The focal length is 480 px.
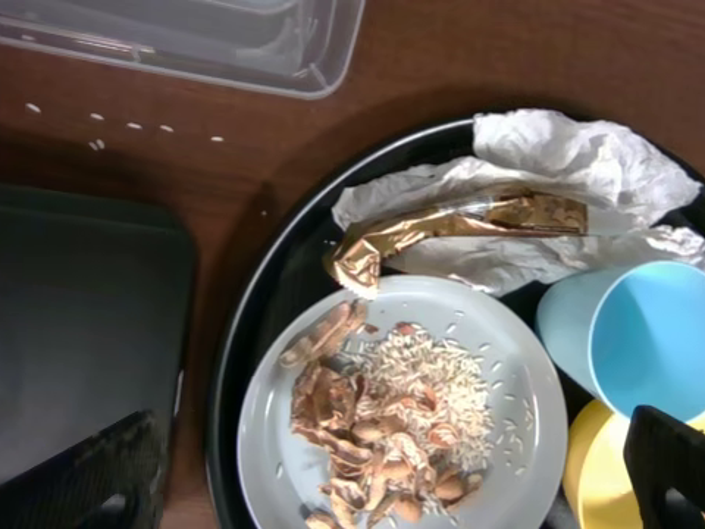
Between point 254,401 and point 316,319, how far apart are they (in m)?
0.06

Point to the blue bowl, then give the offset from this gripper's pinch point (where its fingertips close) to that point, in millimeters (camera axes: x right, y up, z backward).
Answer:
(663, 338), offset (161, -7, -149)

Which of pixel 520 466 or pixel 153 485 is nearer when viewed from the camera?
pixel 153 485

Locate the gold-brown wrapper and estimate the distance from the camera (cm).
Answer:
[441, 228], 27.0 cm

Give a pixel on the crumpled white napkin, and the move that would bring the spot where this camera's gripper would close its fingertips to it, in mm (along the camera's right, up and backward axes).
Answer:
(573, 155), offset (120, 97, -170)

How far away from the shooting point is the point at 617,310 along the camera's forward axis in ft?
0.89

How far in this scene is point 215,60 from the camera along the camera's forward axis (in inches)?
11.03

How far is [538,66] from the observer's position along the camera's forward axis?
0.29 m

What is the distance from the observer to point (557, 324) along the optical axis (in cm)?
24.5

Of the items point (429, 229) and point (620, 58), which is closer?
point (429, 229)

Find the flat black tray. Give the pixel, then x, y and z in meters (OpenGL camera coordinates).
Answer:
(47,338), at (-0.169, -0.041, -0.281)

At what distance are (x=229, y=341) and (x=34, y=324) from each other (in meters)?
0.11

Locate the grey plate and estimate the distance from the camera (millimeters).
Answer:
[530,366], 276 millimeters

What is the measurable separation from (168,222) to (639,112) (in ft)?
0.99

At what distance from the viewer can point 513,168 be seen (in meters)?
0.27

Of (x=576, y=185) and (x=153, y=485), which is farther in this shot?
(x=576, y=185)

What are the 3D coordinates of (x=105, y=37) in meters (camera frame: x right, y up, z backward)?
(-0.138, 0.127, -0.280)

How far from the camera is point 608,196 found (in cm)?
27.5

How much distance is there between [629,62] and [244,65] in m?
0.24

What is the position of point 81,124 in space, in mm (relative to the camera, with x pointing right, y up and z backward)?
(-152, 79, -283)

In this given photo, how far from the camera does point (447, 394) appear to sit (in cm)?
27.4

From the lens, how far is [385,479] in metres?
0.27
